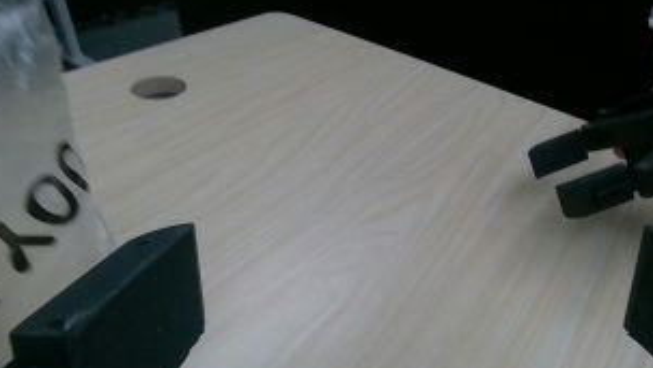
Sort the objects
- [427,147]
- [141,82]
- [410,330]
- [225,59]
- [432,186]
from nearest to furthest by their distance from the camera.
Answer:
[410,330] < [432,186] < [427,147] < [141,82] < [225,59]

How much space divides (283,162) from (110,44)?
2160 millimetres

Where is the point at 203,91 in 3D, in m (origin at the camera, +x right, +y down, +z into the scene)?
(-0.119, -0.090, 0.475)

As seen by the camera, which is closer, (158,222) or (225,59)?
(158,222)

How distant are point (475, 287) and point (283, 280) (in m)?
0.118

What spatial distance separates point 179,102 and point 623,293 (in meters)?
0.398

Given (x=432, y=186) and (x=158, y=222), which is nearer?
(x=158, y=222)

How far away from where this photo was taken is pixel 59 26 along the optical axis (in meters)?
1.956

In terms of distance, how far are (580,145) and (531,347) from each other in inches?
6.16

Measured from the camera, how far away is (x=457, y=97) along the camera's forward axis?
49.2cm

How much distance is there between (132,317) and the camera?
71 mm

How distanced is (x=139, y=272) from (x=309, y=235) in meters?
0.242

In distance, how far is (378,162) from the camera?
0.387m

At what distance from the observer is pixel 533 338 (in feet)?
0.820

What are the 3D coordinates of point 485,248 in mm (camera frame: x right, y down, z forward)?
(109, 44, 308)

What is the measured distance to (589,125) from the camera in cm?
31.5

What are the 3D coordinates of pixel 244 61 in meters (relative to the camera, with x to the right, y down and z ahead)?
(-0.089, -0.136, 0.537)

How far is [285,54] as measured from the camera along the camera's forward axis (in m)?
0.558

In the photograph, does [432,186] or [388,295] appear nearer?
[388,295]

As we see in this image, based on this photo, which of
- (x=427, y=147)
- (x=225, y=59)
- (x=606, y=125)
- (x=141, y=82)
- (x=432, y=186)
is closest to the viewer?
(x=606, y=125)

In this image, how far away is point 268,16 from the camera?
2.177 ft

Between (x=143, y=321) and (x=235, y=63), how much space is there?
19.23 inches

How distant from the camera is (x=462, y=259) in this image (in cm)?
30.0
